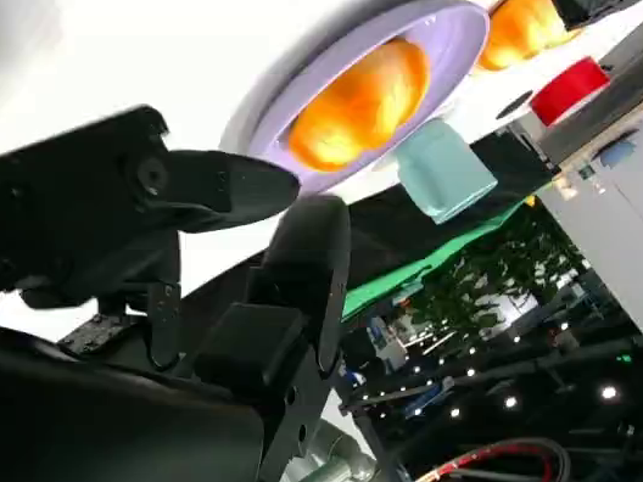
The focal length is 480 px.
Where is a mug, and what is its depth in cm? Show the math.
Location: (441, 169)
Endpoints: (409, 195), (469, 147)
Apparent span = sqrt((469 - 409)^2 + (195 - 147)^2) = 77 px
True span ≈ 8.1 cm
Depth = focal length * true span / apparent span = 480 * 8.1 / 77 = 50.5 cm
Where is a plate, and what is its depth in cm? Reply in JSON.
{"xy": [451, 33], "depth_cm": 31.4}
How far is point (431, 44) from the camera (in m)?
0.325
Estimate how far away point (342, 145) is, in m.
0.300
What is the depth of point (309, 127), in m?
0.293
